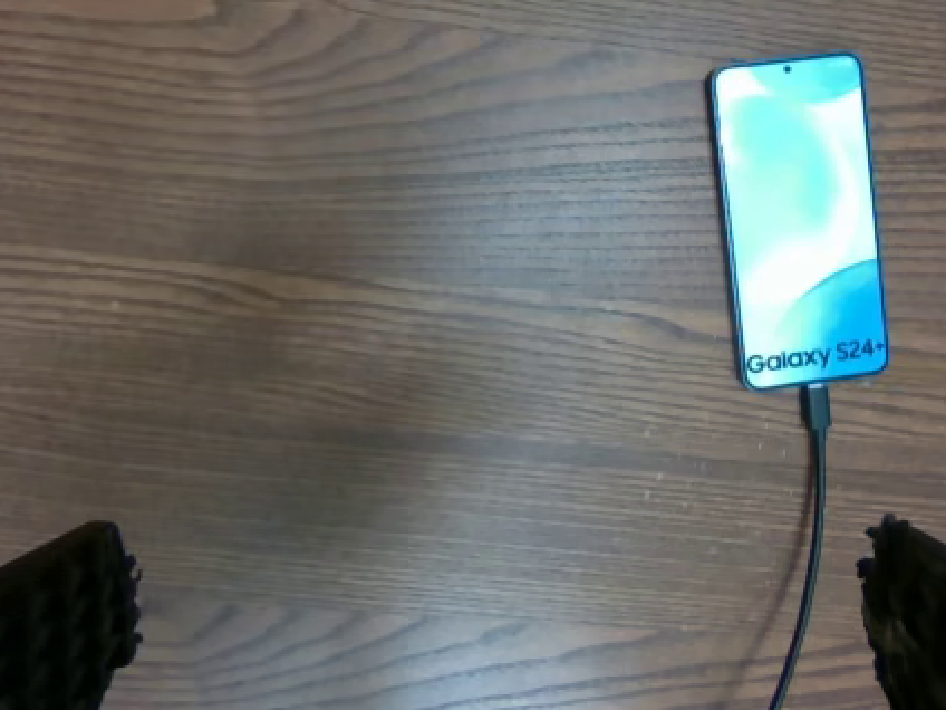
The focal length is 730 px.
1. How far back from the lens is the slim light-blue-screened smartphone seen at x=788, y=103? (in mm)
The slim light-blue-screened smartphone seen at x=788, y=103 sits 344 millimetres from the camera.
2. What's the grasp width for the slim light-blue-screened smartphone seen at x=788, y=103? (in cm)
From the image, the width of the slim light-blue-screened smartphone seen at x=788, y=103 is estimated at 7.3 centimetres.
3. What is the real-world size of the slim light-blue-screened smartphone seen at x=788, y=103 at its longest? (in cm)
At its longest, the slim light-blue-screened smartphone seen at x=788, y=103 measures roughly 15.5 centimetres.
